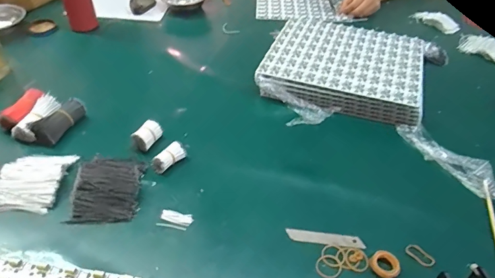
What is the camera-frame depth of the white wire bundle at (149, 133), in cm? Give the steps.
Edge pixels: (135, 145), (159, 124)
Real span across the view ≈ 5.3 cm
Span in pixels = √((159 − 135)² + (145 − 124)²) = 32 px
Focal length ≈ 380 px
Depth = focal length × real span / span in pixels = 380 × 5.3 / 32 = 62.9 cm
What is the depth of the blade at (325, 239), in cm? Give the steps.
Edge pixels: (287, 234), (364, 243)
Real span across the view ≈ 10.2 cm
Span in pixels = √((364 − 287)² + (243 − 234)²) = 78 px
Depth = focal length × real span / span in pixels = 380 × 10.2 / 78 = 49.7 cm
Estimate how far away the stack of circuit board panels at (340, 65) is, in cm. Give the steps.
Edge pixels: (255, 71), (422, 102)
Real span across the view ≈ 34.6 cm
Span in pixels = √((422 − 255)² + (102 − 71)²) = 170 px
Depth = focal length × real span / span in pixels = 380 × 34.6 / 170 = 77.3 cm
